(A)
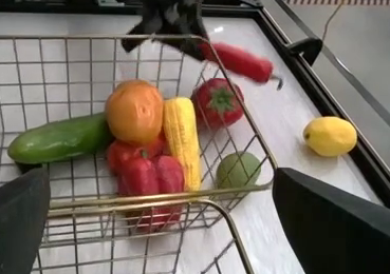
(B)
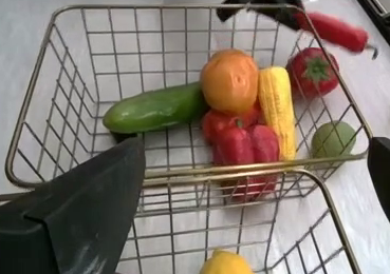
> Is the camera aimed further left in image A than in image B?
No
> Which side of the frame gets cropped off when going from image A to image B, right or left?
Right
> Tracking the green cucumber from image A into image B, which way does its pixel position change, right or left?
Right
